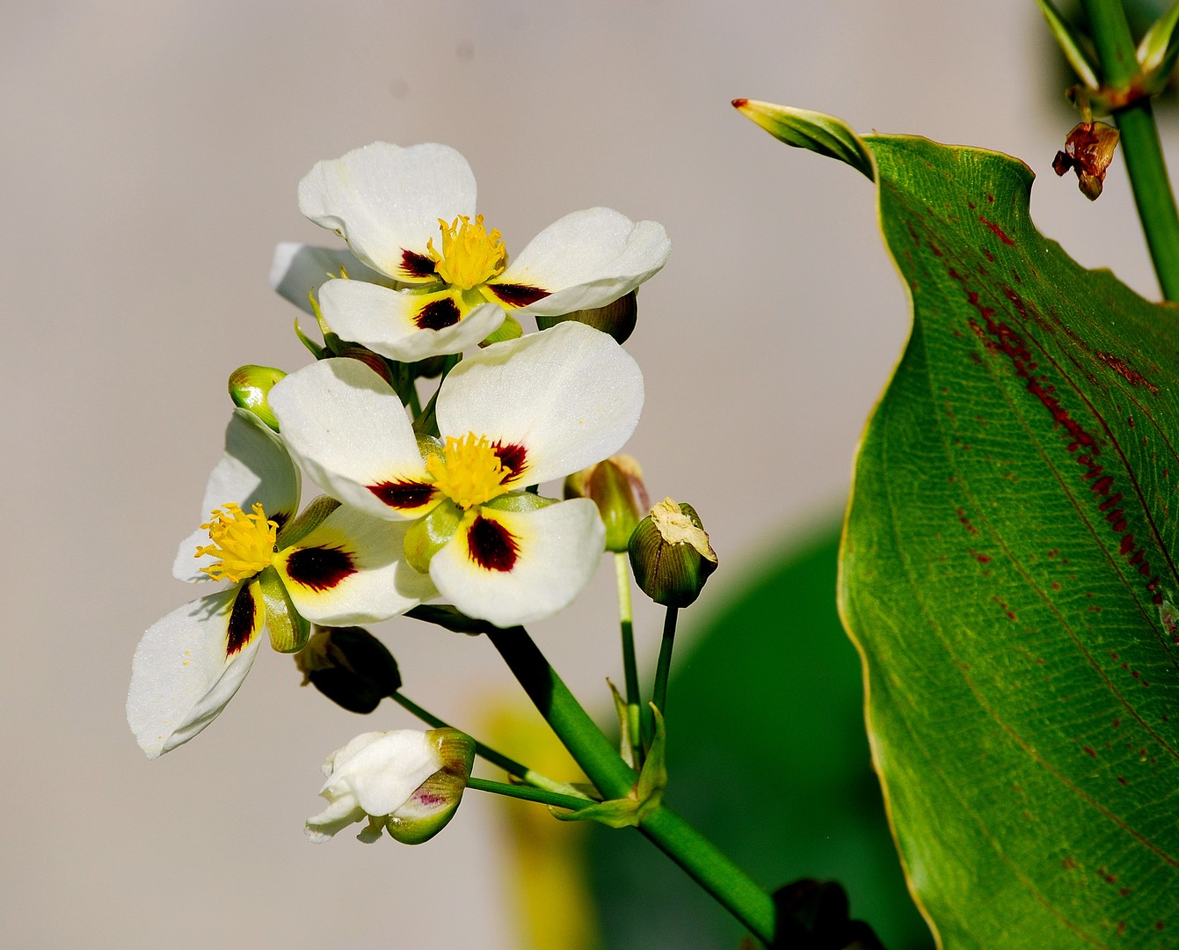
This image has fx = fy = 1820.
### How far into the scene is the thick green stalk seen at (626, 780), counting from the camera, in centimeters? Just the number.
21.1

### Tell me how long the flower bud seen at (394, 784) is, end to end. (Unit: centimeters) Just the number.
2.0

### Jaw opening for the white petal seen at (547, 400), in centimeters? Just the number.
2.3

